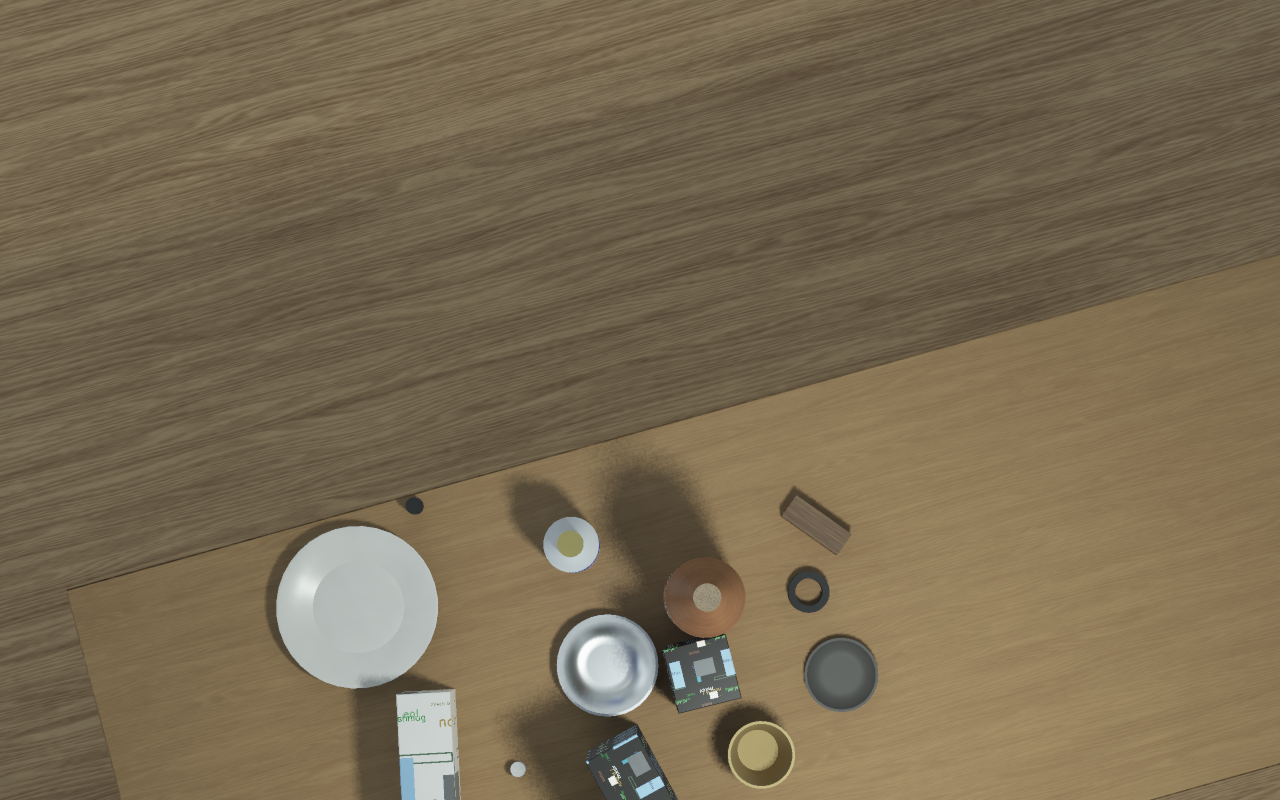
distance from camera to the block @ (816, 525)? The block @ (816, 525) sits 3.19 m from the camera.
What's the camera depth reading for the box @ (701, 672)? Along the camera's viewing axis, the box @ (701, 672) is 2.99 m out.
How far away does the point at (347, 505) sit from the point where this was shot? The z-distance from the camera to the point at (347, 505) is 4.16 m.
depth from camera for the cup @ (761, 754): The photo places the cup @ (761, 754) at a depth of 3.19 m.
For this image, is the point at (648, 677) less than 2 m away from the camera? Nope
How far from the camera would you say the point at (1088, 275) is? Relative to the camera, the point at (1088, 275) sits at a depth of 4.19 m.
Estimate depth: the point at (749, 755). The photo places the point at (749, 755) at a depth of 3.19 m.
